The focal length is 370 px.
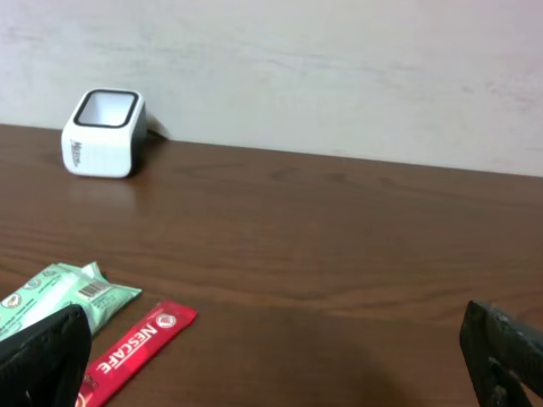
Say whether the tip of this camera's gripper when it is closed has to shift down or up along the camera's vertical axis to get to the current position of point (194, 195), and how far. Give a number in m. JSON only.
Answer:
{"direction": "up", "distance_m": 0.045}

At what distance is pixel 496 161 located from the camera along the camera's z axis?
58.6 centimetres

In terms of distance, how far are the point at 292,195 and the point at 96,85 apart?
35.3 cm

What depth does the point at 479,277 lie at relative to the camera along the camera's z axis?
382 mm

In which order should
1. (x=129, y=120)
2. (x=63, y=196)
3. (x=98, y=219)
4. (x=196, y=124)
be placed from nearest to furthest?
(x=98, y=219) → (x=63, y=196) → (x=129, y=120) → (x=196, y=124)

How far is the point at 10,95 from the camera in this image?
0.581 meters

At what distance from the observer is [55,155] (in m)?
0.527

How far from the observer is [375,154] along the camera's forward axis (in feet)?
1.947

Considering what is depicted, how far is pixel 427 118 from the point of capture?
1.830 feet

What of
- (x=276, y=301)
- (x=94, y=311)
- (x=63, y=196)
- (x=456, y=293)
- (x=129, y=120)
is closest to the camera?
(x=94, y=311)

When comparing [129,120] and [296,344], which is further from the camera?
[129,120]

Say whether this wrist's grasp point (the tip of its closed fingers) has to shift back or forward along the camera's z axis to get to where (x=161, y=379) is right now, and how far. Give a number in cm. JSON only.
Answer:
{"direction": "forward", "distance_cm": 16.2}

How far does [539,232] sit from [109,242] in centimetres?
51.5

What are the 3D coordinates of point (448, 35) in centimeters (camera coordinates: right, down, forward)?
(24.3, -23.0, 50.0)

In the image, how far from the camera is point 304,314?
0.318 meters

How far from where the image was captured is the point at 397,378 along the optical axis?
0.274 meters

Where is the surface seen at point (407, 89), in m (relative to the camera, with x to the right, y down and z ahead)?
(0.201, -0.168, 0.539)

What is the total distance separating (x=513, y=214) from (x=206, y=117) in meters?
0.465

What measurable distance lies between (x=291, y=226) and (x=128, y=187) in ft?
0.713

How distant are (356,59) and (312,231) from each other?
10.52 inches

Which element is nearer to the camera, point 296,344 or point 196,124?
point 296,344

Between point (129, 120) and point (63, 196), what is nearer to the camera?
point (63, 196)

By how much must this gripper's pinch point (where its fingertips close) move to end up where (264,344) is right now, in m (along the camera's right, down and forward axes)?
(-0.005, 0.076, 0.194)

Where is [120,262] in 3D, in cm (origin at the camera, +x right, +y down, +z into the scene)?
(-14.5, 5.7, 35.2)

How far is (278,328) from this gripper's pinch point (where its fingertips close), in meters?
0.220

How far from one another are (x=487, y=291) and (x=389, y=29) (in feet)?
1.171

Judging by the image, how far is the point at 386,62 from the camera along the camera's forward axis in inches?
20.55
